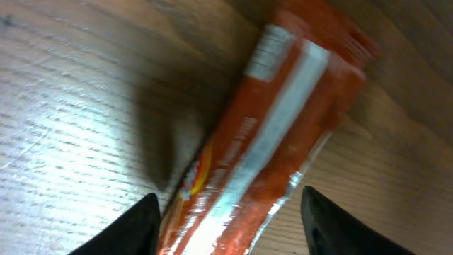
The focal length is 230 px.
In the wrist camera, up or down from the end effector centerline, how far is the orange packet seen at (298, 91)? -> 4.4 cm up
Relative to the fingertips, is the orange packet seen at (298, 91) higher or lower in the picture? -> higher
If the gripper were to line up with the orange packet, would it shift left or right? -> right
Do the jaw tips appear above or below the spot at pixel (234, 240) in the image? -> above
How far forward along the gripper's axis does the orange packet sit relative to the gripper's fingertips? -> 2.5 cm
